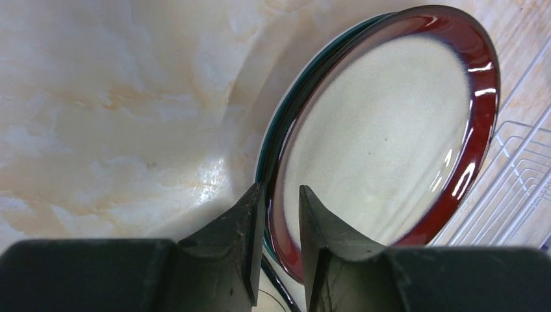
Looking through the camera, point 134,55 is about 12.5 cm away.
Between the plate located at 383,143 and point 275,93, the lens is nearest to point 275,93.
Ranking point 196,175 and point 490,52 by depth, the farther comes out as point 490,52.
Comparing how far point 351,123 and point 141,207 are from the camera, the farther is point 351,123.
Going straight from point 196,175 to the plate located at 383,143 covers 14.2 cm.
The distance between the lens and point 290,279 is 22.2 cm.
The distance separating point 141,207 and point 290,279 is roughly 13.0 cm.
